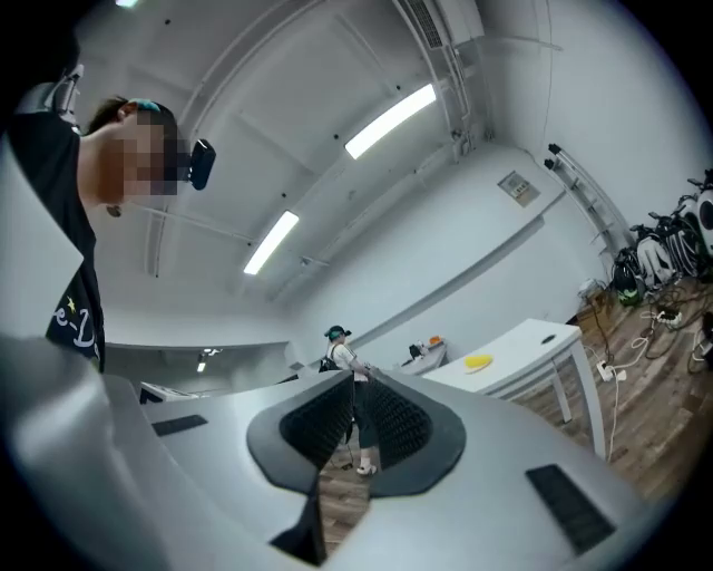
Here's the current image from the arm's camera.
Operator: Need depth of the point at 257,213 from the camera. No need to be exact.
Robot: 221 centimeters, roughly.
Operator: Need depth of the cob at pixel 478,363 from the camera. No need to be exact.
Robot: 67 centimeters, roughly.
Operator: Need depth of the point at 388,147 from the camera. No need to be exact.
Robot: 204 centimeters, roughly.
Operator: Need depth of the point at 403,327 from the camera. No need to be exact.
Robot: 254 centimeters, roughly.
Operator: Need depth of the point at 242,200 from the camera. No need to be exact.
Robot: 193 centimeters, roughly.
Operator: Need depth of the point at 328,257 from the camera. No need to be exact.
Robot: 332 centimeters, roughly.
